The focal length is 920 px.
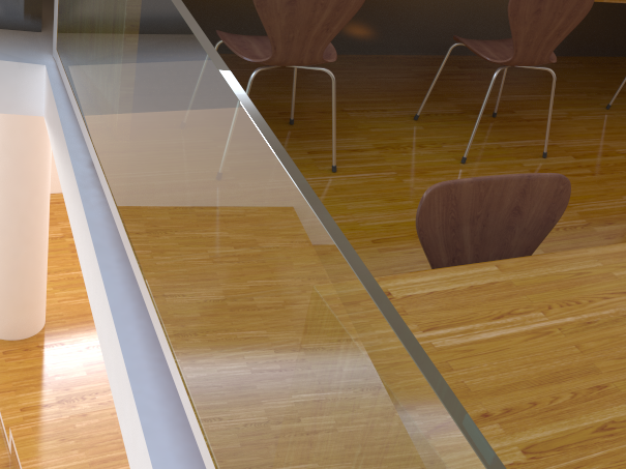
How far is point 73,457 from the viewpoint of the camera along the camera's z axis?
558 cm

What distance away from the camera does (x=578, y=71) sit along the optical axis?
4.65 meters

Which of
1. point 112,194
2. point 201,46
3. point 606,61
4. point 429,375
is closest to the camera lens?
point 429,375

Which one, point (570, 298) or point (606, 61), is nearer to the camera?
point (570, 298)

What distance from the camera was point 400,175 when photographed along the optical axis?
3.29 meters

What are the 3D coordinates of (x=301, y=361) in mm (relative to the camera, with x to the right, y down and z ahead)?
(-18, 209, 1510)

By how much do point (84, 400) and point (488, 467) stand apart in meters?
5.52

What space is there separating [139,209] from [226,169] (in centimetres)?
76

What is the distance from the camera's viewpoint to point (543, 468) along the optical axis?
1275mm

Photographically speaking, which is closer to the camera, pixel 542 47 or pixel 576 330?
pixel 576 330

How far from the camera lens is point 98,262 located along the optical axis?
284cm

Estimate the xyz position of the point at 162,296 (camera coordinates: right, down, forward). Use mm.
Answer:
(-374, 155, 2328)

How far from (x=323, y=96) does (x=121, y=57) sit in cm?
128

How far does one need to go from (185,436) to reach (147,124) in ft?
2.65

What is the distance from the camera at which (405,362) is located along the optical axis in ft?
3.89

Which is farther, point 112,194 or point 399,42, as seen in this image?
point 399,42

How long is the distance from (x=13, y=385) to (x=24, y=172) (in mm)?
1430

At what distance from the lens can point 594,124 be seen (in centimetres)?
407

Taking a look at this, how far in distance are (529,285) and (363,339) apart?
511 mm

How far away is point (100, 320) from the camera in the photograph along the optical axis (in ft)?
9.32

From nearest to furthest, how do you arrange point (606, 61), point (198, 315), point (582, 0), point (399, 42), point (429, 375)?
1. point (429, 375)
2. point (198, 315)
3. point (582, 0)
4. point (399, 42)
5. point (606, 61)

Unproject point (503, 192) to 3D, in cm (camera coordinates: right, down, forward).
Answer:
(39, -9, 186)

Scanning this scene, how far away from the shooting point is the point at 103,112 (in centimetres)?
288
